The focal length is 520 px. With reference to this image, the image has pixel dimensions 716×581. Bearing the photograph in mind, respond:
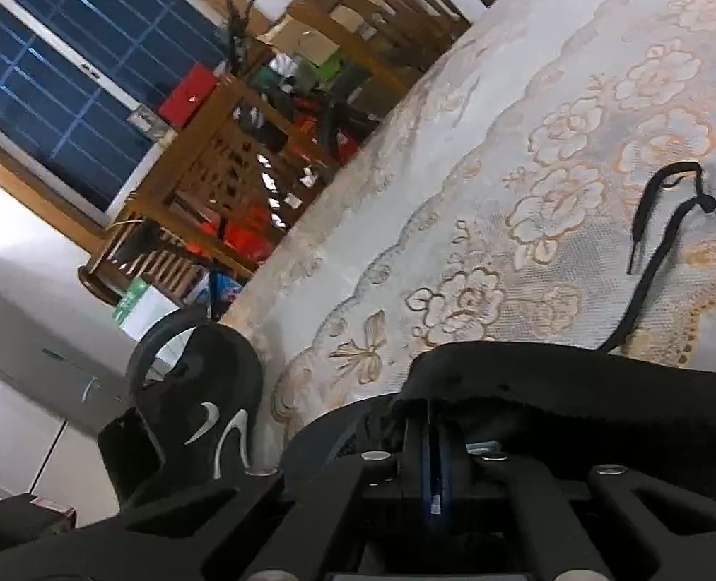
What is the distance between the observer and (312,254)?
586 mm

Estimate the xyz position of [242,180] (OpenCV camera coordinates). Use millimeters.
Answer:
(-313, -294, 1379)

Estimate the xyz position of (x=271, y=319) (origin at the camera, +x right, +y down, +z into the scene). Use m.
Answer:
(-0.094, 0.031, 0.567)

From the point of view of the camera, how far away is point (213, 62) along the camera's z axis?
2.13m

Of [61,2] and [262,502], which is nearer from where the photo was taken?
[262,502]

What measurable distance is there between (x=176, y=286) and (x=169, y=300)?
0.306 feet

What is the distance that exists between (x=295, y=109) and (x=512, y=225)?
1340 millimetres

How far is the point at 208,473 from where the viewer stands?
1.203 ft

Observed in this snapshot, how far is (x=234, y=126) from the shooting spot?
3.933 ft

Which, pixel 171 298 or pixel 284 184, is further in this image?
pixel 171 298

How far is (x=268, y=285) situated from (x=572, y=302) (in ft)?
1.38

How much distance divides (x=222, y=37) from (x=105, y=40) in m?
0.55

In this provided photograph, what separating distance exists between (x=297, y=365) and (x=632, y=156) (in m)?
0.32

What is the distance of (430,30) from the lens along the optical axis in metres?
1.21

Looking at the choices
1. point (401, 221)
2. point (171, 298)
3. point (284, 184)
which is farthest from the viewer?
point (171, 298)

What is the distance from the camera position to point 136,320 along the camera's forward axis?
1.75m

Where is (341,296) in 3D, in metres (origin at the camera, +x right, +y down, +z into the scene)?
(-0.015, 0.006, 0.475)

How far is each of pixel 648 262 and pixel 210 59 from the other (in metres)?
2.30

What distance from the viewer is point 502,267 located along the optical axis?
1.093ft

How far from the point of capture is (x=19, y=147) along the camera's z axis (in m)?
2.00

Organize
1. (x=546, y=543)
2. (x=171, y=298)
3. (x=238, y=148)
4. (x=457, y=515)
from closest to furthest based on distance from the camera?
1. (x=546, y=543)
2. (x=457, y=515)
3. (x=238, y=148)
4. (x=171, y=298)

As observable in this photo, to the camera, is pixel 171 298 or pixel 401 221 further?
pixel 171 298

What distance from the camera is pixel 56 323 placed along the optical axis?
213.3 cm
